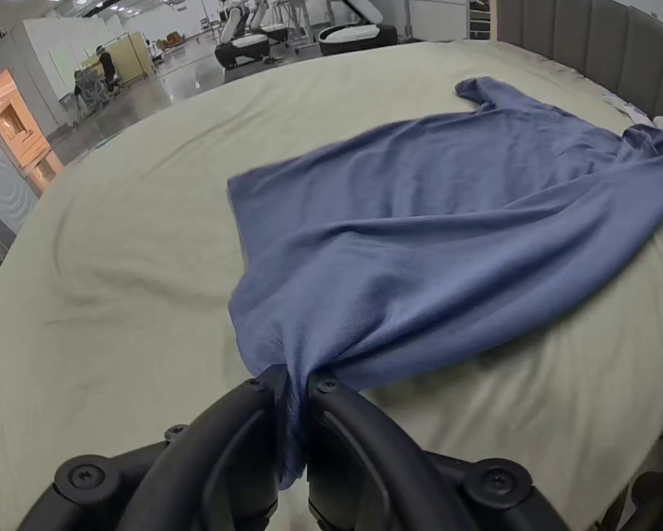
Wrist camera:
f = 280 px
| the surface at (x=440, y=174) camera distance | 27 cm |
| cloth pixel | (x=412, y=235) |
| depth at the surface at (x=211, y=334) | 22 cm |
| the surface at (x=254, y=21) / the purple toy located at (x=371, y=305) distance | No purple toy in view |
